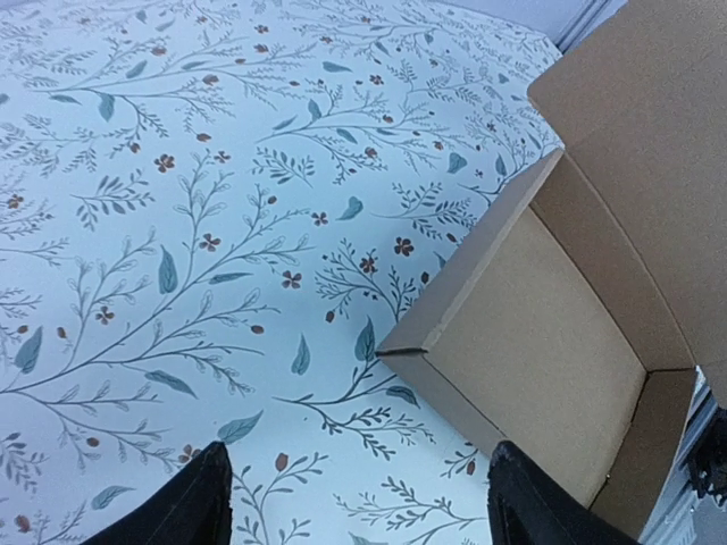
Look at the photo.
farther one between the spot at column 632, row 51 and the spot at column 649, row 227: The spot at column 649, row 227.
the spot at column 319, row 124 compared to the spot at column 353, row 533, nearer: The spot at column 353, row 533.
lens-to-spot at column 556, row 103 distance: 22 centimetres.
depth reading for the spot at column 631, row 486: 23 centimetres.
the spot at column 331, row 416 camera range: 23 centimetres.
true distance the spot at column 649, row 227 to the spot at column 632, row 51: 13 centimetres.
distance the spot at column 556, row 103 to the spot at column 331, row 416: 25 centimetres.
